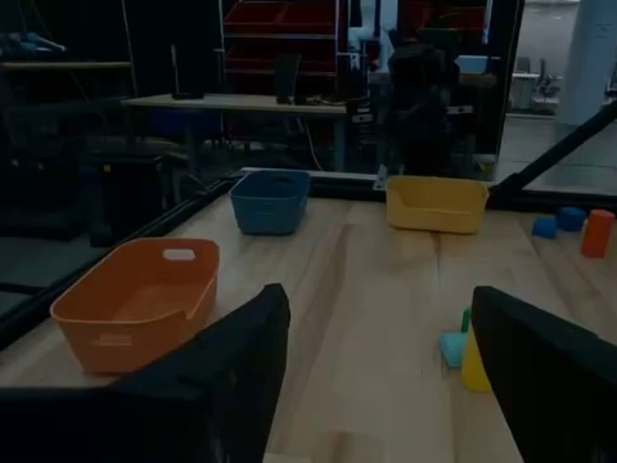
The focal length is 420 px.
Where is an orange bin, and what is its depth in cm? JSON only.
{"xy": [136, 306], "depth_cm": 41.6}
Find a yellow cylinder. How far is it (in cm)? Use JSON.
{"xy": [473, 377], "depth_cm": 32.5}
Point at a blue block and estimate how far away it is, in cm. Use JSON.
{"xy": [545, 224], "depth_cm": 61.9}
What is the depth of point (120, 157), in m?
2.233
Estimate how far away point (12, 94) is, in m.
2.893
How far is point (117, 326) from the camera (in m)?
0.303
